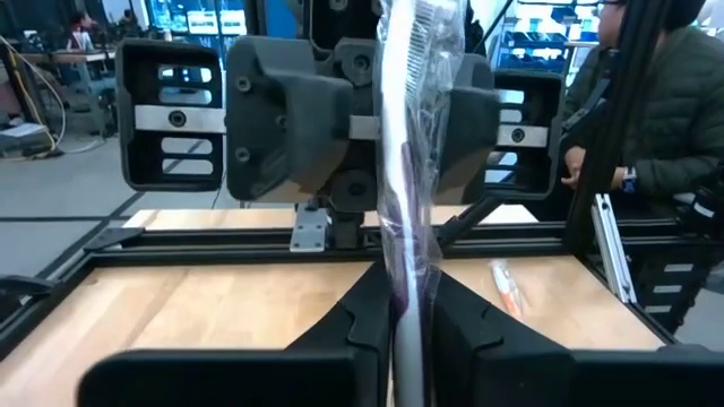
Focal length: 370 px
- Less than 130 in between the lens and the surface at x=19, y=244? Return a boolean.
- True
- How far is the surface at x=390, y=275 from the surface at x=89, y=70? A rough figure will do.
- Approximately 195 in.
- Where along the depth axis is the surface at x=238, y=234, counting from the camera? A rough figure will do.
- Maybe 22 in.
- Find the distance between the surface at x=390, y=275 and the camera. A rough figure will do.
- Looks like 3 in.
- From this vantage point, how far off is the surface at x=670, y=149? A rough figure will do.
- Its depth is about 39 in.
